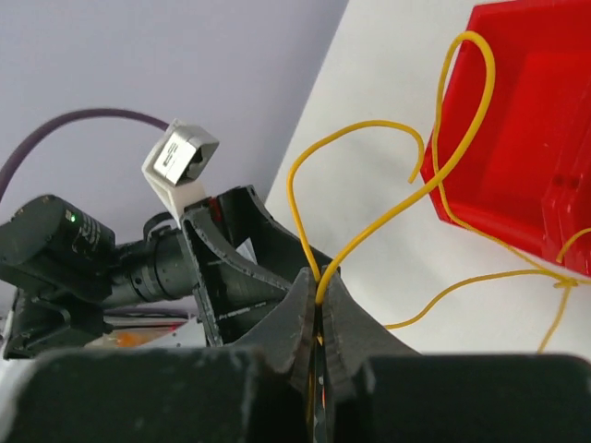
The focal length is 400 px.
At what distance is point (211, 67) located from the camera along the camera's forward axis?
0.643 metres

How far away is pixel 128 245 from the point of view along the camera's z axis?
340 mm

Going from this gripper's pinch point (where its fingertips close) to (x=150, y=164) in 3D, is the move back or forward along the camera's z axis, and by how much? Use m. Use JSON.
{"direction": "forward", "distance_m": 0.159}

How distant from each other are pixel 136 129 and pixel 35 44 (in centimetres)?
16.3

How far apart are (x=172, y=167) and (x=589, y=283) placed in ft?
1.071

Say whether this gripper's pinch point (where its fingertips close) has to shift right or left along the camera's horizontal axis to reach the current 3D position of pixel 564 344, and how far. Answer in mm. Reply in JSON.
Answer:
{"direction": "right", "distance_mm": 201}

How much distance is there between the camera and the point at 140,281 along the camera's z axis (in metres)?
0.330

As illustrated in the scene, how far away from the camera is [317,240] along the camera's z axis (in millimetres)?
592

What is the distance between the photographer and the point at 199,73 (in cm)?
64.1

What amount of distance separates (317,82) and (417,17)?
8.19 inches

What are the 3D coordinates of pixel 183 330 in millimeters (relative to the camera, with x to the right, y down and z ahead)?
(-145, 142, 527)

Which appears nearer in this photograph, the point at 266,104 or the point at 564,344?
the point at 564,344

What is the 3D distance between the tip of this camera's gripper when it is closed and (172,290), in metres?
0.214

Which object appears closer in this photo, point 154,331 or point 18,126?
point 18,126

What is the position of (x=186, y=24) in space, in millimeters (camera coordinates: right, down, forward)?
(-160, -292, 599)

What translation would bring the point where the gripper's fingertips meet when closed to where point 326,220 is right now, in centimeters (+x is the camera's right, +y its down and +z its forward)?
(3.6, -2.1, 43.0)

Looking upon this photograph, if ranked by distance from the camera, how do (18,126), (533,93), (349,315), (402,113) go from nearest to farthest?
1. (349,315)
2. (533,93)
3. (402,113)
4. (18,126)

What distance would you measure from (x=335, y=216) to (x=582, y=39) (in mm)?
346

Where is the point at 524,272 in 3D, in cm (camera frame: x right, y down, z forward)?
(19.6, 4.4, 32.7)

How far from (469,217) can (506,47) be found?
0.494 ft

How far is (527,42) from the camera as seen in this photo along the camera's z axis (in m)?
0.318

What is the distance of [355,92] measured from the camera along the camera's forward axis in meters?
0.562

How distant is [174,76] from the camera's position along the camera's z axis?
63.2cm

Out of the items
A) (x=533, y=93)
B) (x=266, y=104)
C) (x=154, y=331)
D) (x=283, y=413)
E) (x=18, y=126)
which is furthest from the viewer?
(x=154, y=331)

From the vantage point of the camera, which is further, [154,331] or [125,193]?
[154,331]

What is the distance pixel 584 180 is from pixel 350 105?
1.241ft

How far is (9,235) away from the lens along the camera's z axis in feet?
0.992
